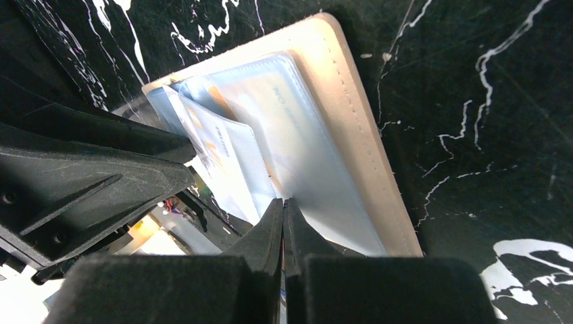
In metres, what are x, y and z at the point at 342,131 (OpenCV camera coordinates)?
(0.017, -0.010, 0.090)

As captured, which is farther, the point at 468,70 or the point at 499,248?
the point at 499,248

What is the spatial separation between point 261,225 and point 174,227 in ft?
1.999

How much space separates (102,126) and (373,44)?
15.3 cm

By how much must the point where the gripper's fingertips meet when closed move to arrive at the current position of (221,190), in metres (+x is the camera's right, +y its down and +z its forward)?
(-0.039, -0.003, 0.035)

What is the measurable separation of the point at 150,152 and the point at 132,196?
0.030 meters

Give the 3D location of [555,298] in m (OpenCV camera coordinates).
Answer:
(0.079, 0.039, 0.085)

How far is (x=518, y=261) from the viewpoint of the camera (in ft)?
0.279

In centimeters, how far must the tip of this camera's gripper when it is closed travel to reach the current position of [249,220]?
4.5

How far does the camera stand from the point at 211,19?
0.102m

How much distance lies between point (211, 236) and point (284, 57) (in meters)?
0.378

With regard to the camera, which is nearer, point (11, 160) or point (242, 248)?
point (242, 248)

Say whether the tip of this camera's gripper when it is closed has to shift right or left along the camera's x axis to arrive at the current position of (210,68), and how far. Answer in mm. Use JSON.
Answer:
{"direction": "left", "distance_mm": 29}

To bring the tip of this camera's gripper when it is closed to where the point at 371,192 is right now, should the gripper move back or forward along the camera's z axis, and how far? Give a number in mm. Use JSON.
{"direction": "back", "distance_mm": 49}

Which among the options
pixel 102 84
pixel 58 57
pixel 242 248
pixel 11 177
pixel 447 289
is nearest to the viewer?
pixel 447 289

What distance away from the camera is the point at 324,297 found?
3.1 centimetres

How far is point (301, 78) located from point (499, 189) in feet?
0.195

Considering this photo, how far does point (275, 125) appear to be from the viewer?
0.351ft

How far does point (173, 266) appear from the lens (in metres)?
0.033

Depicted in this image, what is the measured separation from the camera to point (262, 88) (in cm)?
9.8

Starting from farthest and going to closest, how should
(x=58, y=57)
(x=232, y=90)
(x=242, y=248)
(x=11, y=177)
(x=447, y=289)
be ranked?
1. (x=58, y=57)
2. (x=11, y=177)
3. (x=232, y=90)
4. (x=242, y=248)
5. (x=447, y=289)

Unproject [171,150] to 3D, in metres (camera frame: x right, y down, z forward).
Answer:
(-0.069, -0.009, 0.176)

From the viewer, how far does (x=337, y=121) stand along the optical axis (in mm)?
88

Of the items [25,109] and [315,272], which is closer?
[315,272]

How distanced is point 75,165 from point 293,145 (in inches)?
4.17

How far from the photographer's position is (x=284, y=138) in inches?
4.25

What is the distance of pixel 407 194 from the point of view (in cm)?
9.7
